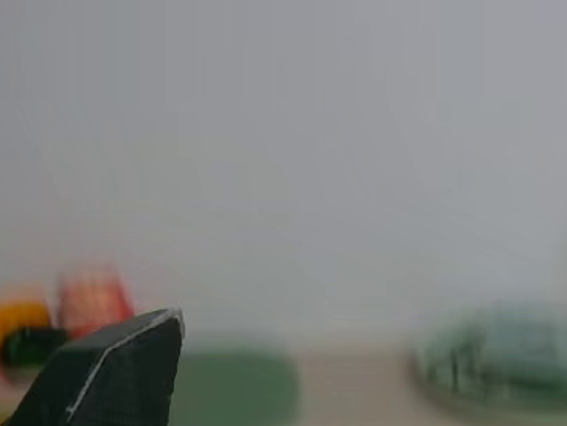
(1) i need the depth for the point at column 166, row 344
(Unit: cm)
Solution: Around 10 cm.
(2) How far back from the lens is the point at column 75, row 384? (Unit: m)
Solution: Around 0.07 m.
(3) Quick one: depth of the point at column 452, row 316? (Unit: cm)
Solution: Around 64 cm.
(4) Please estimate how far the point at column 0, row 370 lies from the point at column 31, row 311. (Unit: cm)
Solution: Around 8 cm.
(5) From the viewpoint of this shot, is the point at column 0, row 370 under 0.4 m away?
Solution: No.
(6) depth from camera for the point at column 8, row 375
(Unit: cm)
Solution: Around 51 cm.
